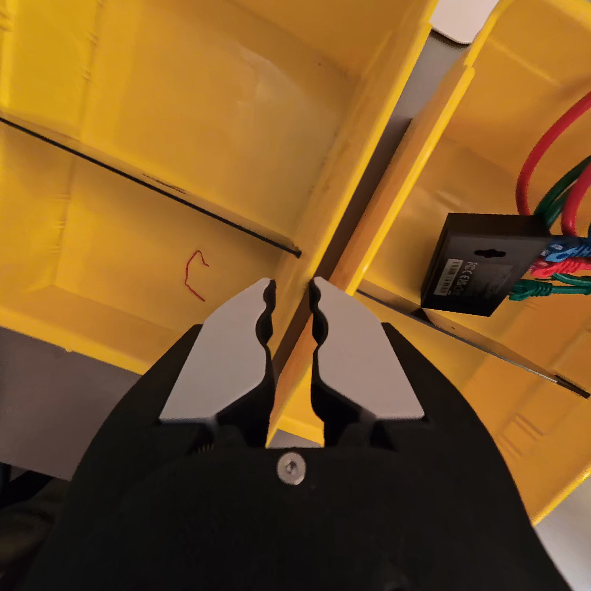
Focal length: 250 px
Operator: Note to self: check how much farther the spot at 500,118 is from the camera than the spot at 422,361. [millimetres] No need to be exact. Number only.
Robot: 80
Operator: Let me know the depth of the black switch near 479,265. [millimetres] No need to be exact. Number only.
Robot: 171
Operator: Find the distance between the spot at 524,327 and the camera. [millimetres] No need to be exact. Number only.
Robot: 234
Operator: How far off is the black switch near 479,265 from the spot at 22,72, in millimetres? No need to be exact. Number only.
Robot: 313
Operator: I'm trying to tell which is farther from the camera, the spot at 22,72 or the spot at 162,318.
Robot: spot at 162,318
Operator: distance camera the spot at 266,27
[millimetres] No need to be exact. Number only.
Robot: 181
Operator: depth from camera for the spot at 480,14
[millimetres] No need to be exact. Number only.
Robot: 176
